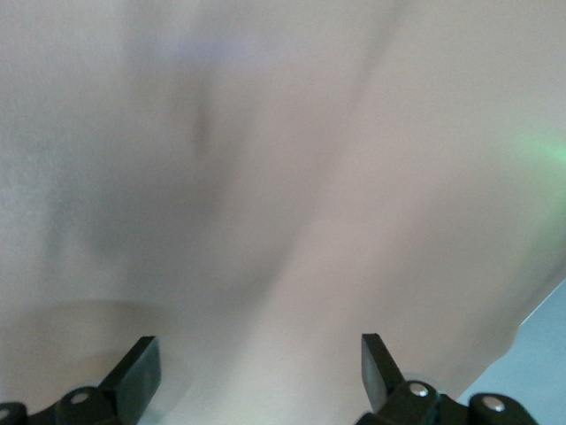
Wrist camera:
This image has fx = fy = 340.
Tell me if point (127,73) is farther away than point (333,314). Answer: No.
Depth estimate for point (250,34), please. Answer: Approximately 7.3 inches.
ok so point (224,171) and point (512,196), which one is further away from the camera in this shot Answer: Point (512,196).
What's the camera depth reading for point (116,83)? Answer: Approximately 6.9 inches.
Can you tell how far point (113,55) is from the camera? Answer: Approximately 6.6 inches.
